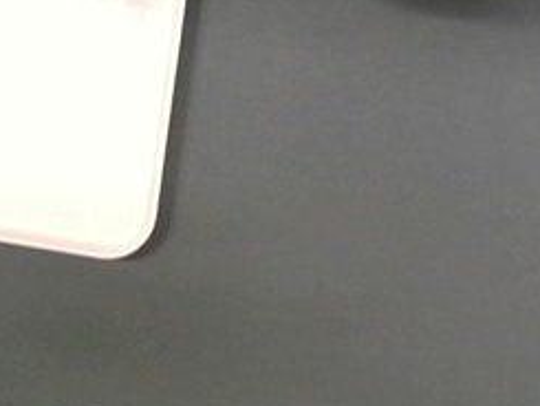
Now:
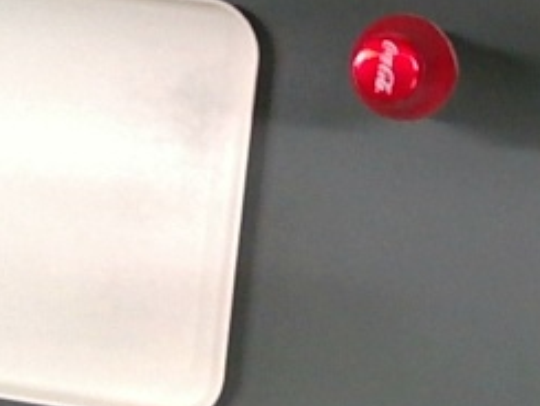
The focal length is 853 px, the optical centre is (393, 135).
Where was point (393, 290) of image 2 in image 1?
[312, 140]
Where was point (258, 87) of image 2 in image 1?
out of view
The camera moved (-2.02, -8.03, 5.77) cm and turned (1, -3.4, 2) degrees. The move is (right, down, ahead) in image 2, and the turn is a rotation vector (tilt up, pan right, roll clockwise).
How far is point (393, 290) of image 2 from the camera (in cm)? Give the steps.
Same point in image 1: (312, 140)
Lens distortion: small
Without the rotation = (312, 140) rotated by (-1, 3.4, -2) degrees = (363, 157)
Disparity in y = 157 − 290 = -133 px
Pixels from centre = 157 − 135 = 22 px
Depth = (focal length × move down − pixels from centre × move ahead) / disparity = (853 × (-8.03) − 22 × 5.77) / (-133) = (-6849.59 − 126.94) / (-133) = -6976.53 / (-133) = 52.5 cm
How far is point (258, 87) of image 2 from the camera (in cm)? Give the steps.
Same point in image 1: out of view, so can't triangulate
Estimated depth ≈ 52.0 cm
